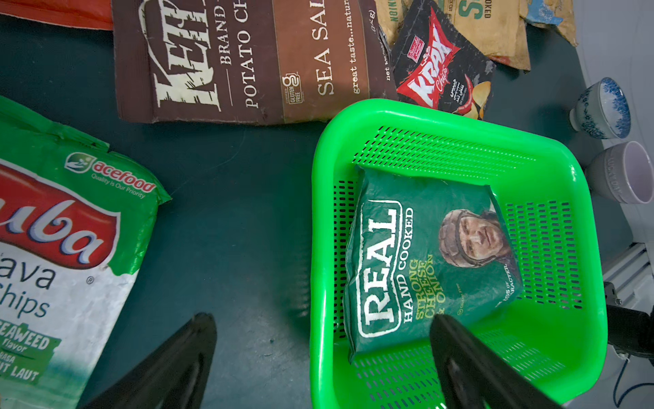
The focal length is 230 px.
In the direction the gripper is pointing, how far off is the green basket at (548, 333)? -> 12.8 cm
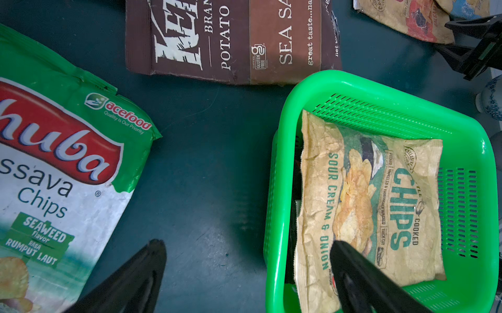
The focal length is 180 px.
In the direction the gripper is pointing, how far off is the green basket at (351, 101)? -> 14.7 cm
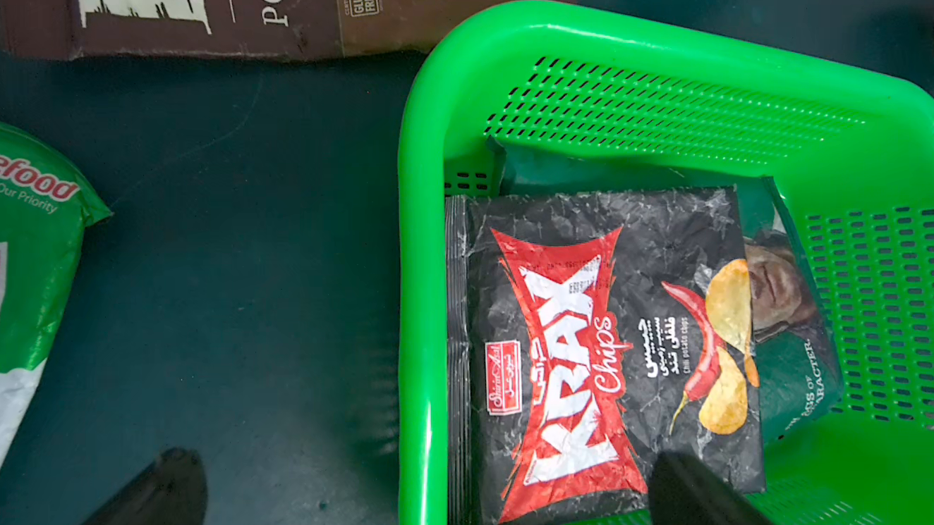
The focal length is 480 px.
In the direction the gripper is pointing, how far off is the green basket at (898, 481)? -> 12.8 cm
